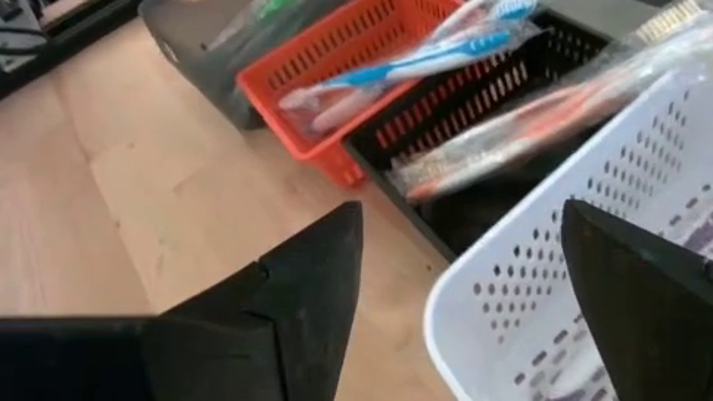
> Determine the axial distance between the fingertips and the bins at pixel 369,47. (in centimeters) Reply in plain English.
Only counting the approach direction, the bins at pixel 369,47 is forward of the fingertip plane by 28.4cm.
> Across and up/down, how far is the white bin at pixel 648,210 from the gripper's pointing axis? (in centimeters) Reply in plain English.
The in-plane displacement from the gripper axis to the white bin at pixel 648,210 amounts to 11.1cm right and 6.6cm down.
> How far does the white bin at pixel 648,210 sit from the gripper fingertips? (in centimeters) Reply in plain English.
The gap from the gripper tips to the white bin at pixel 648,210 is around 17.8cm.
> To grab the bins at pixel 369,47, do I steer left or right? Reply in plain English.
With the gripper as reference, the bins at pixel 369,47 sits to the left.
